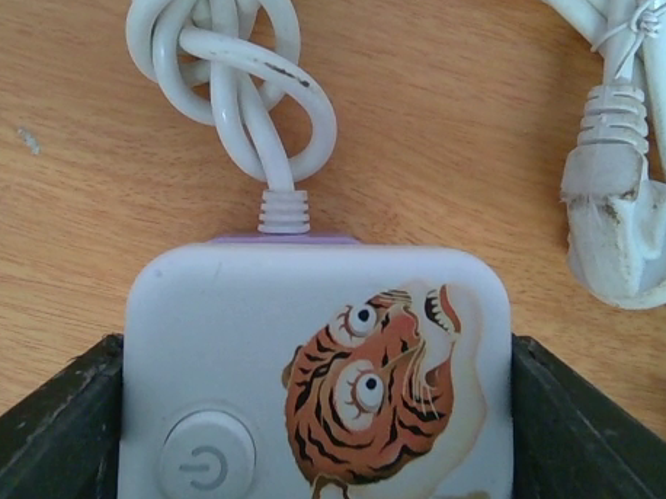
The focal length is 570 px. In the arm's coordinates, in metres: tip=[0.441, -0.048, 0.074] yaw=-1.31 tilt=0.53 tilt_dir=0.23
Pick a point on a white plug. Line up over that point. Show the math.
White plug: at (636, 227)
Where the gripper would land: (320, 370)
Gap right in the picture ≈ 0.077 m
Gap up in the picture ≈ 0.023 m
Picture right, in the arm's axes = (cos(yaw), sin(yaw)) = (cos(-1.31), sin(-1.31)) = (0.258, -0.966)
Picture up, in the arm's axes = (-sin(yaw), cos(yaw)) = (0.966, 0.258)
Move = gap right × picture right + gap up × picture up = 0.077 × (0.258, -0.966) + 0.023 × (0.966, 0.258) = (0.042, -0.068) m
New position = tip + move = (0.441, -0.048) + (0.042, -0.068) = (0.483, -0.116) m
Distance to move = √(0.042² + (-0.068)²) = 0.080 m
Lined up already (within 0.02 m)? 0.080 ≥ 0.02, so no
